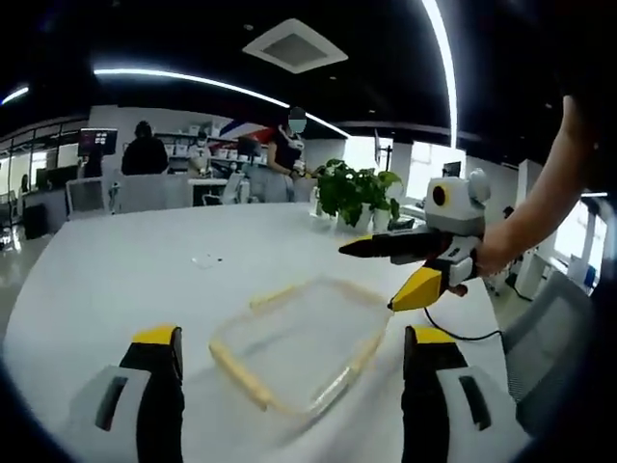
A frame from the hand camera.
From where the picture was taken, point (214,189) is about 116 in away.
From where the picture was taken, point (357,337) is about 10 in away.
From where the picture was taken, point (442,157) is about 169 in away.
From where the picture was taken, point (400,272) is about 19 in away.
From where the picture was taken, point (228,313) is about 10 in away.
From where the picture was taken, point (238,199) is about 118 in away.
